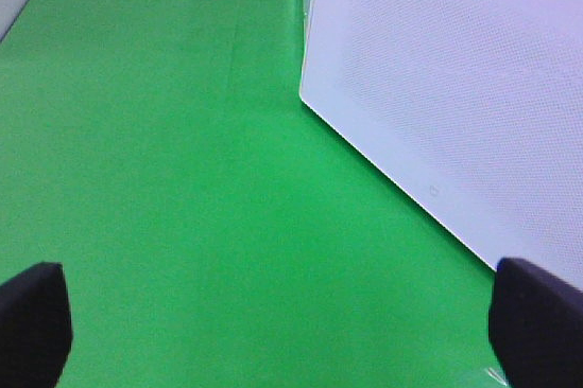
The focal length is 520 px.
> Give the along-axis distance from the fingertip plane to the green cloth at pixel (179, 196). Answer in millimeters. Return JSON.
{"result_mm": 322}
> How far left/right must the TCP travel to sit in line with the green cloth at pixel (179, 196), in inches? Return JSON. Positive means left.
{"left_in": 3.4}
